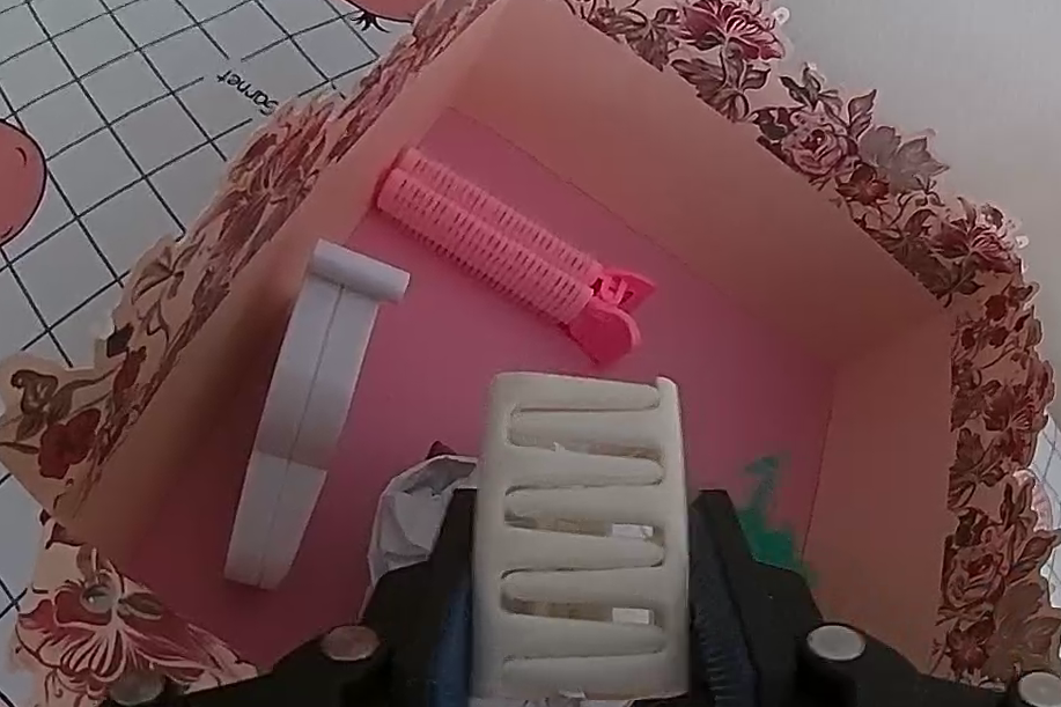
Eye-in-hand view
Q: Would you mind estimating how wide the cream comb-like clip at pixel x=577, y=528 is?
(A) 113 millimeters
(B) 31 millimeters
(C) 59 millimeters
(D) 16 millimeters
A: B
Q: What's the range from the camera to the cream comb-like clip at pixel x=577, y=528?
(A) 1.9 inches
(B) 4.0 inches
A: B
